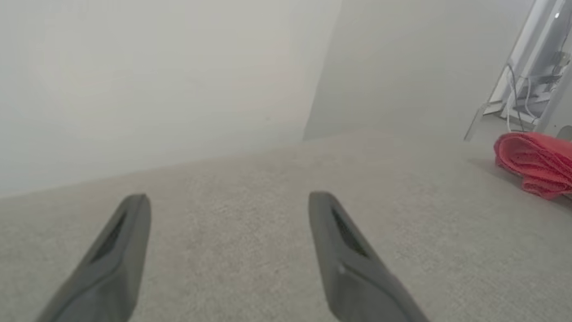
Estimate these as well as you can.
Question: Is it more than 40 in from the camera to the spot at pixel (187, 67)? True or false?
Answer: False

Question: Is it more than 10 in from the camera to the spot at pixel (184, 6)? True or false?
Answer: True

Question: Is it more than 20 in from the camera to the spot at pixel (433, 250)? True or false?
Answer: False

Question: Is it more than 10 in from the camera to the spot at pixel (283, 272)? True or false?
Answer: False

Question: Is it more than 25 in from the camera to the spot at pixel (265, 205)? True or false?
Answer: False

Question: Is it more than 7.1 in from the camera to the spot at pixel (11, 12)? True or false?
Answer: True

